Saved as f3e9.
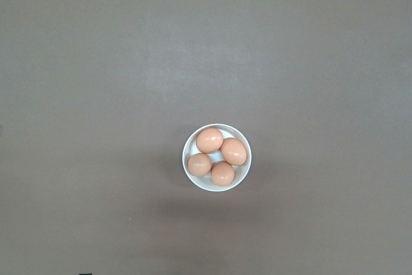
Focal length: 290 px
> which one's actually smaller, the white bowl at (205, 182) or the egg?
the egg
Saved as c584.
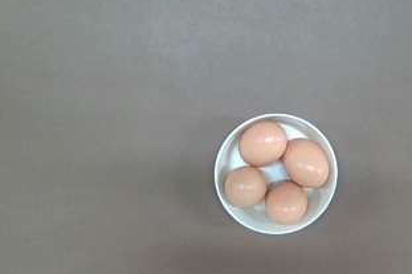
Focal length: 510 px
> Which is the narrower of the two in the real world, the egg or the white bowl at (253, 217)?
the egg
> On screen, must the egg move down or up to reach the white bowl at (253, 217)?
down
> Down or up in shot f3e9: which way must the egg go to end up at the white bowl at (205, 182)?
down
